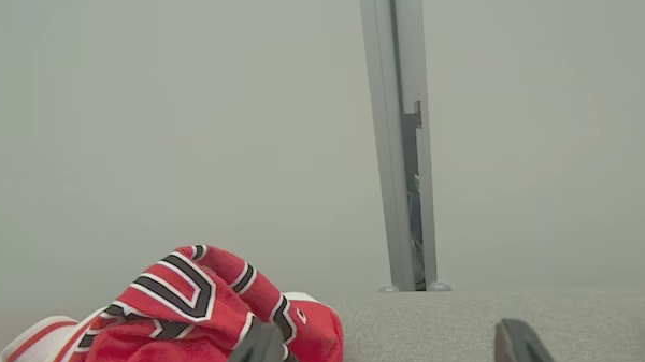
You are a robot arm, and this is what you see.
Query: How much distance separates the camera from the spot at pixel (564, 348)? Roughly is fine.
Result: 13in
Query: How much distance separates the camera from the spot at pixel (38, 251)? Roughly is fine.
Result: 36in
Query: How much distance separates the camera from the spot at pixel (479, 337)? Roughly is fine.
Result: 14in
